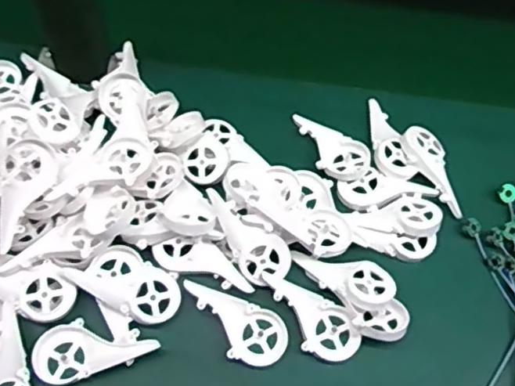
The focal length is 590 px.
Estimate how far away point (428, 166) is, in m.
0.551
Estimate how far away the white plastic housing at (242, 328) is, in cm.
47.7
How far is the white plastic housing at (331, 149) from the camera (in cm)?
56.8
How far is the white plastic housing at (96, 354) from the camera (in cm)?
46.1
